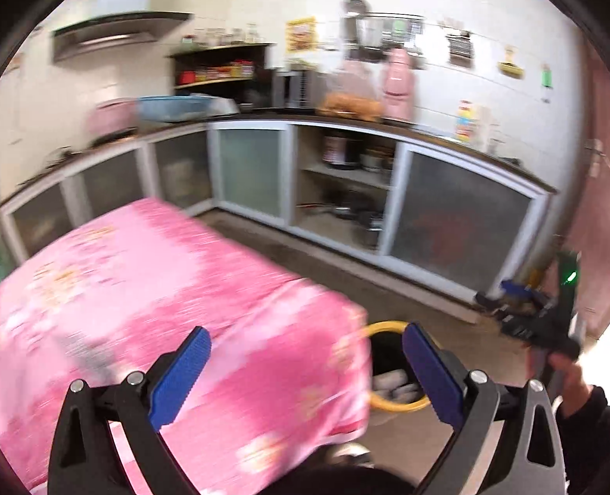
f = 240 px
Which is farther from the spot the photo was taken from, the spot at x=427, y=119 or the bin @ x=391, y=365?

The spot at x=427, y=119 sits farther back.

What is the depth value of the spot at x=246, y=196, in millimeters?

About 1416 mm from the camera.

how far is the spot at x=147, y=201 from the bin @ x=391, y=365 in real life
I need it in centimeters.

Straight line: 93.2 cm.

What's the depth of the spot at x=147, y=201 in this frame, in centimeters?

Somewhere near 62.4 cm.

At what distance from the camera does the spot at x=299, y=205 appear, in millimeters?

The spot at x=299, y=205 sits about 1320 mm away.

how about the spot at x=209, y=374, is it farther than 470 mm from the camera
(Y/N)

N

